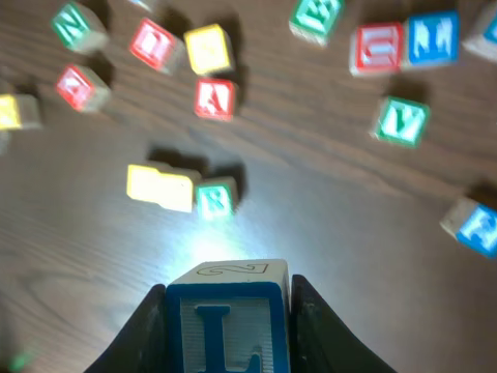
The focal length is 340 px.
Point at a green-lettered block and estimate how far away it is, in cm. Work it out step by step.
Location: (403, 118)
Opposite edges: (379, 116), (424, 128)
Apparent size = sqrt((424 - 379)**2 + (128 - 116)**2) = 47 px
Real size ~ 3.2 cm
Depth = focal length * real size / apparent size = 340 * 3.2 / 47 = 23.1 cm
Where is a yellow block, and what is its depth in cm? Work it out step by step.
Location: (205, 39)
Opposite edges: (203, 28), (213, 71)
Apparent size = sqrt((213 - 203)**2 + (71 - 28)**2) = 44 px
Real size ~ 3.4 cm
Depth = focal length * real size / apparent size = 340 * 3.4 / 44 = 26.3 cm
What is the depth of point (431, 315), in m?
0.30
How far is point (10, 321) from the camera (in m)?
0.42
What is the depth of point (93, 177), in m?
0.35
